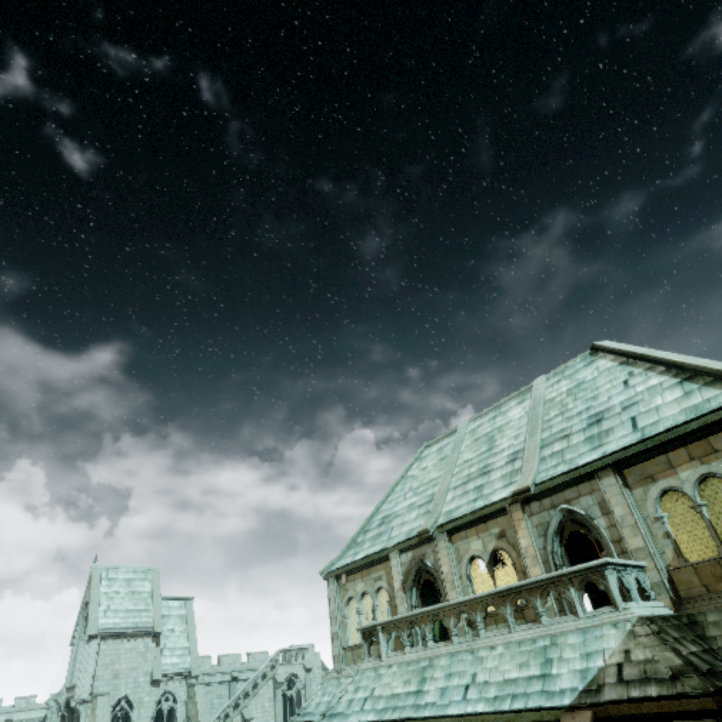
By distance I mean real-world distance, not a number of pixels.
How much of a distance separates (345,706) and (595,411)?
41.4 ft

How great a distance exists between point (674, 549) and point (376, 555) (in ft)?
36.7

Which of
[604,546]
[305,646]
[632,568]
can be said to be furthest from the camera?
[305,646]

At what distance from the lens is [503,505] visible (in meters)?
15.3

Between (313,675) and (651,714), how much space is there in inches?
1850

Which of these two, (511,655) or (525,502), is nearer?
(511,655)

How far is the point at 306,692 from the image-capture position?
136ft

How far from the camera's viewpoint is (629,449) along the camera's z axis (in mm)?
12720

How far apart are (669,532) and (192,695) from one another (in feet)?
126

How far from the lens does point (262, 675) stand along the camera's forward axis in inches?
1635

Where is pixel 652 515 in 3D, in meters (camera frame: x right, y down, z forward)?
(7.82, 4.20, 12.01)

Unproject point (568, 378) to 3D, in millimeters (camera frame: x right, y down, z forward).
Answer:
(8550, 822, 18781)

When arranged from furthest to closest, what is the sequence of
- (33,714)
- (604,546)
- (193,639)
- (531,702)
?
(33,714)
(193,639)
(604,546)
(531,702)

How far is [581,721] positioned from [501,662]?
8.74ft

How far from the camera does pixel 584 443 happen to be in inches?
577

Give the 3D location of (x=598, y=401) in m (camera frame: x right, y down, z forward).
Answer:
(8.32, 1.50, 15.92)

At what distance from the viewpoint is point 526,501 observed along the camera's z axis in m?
14.8

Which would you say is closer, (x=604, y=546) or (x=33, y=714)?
(x=604, y=546)

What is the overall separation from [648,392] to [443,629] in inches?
664

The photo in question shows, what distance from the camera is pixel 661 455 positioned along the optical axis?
1231cm

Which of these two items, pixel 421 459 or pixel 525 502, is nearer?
pixel 525 502

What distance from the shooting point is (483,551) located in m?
15.5

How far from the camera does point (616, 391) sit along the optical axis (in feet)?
51.1
